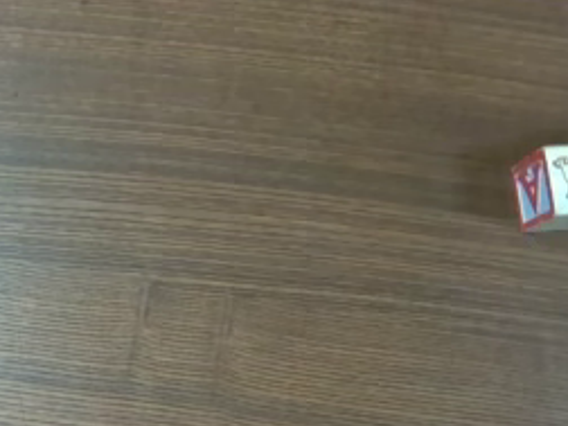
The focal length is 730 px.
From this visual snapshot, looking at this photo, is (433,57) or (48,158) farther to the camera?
(433,57)

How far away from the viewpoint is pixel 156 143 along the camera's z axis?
0.32 m

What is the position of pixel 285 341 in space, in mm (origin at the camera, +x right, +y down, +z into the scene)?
(-1, 54, 309)

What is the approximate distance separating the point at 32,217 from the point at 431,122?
18.2 cm

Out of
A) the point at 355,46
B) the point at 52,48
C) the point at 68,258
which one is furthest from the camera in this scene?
the point at 355,46

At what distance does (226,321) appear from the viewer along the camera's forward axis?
30.7cm

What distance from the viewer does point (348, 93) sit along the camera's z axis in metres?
0.34

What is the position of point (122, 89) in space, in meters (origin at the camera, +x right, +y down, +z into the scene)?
(-0.073, -0.056, 0.327)

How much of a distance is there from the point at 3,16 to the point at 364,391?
0.760 ft

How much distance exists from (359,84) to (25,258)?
0.17 metres

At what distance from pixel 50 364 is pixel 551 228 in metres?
0.22

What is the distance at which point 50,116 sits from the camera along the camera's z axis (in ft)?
1.04

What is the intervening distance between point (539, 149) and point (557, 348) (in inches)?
3.30

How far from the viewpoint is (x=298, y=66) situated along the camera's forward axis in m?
0.34

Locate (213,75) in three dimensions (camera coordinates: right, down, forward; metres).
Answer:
(-0.033, -0.062, 0.335)

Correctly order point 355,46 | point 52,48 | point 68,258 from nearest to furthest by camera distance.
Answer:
point 68,258, point 52,48, point 355,46

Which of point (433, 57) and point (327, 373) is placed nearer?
point (327, 373)

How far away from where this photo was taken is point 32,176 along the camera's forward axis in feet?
1.02

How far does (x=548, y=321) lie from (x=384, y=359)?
2.87 inches

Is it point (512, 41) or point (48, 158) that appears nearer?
point (48, 158)

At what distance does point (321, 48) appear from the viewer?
1.138 feet

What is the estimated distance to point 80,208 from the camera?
310 millimetres

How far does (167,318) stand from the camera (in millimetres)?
303
